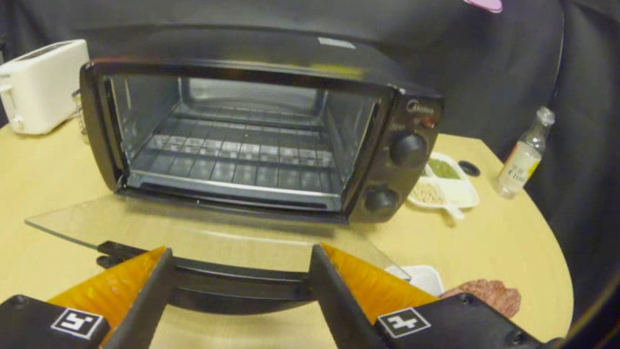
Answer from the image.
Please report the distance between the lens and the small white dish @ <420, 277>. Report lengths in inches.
I'd say 10.0 inches.

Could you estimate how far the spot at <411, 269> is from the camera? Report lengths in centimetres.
Its depth is about 25.3 centimetres.

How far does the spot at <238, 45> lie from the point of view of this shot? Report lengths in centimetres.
Close to 26.8 centimetres.

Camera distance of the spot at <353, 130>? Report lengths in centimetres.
Somewhere near 30.2 centimetres.

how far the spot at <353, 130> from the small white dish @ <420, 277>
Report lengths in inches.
Estimated: 7.6 inches.

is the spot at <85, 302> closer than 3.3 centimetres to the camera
no

